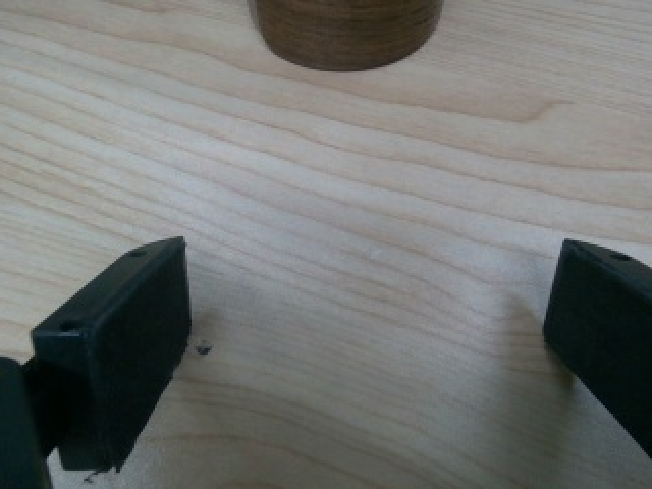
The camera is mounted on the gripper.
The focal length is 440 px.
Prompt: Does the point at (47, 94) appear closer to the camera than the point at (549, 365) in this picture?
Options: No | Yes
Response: No

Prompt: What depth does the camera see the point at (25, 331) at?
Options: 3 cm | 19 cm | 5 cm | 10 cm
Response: 10 cm

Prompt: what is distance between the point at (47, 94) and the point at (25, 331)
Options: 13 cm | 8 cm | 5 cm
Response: 8 cm

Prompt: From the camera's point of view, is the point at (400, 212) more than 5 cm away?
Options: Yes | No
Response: Yes

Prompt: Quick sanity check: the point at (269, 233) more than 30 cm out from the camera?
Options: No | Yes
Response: No

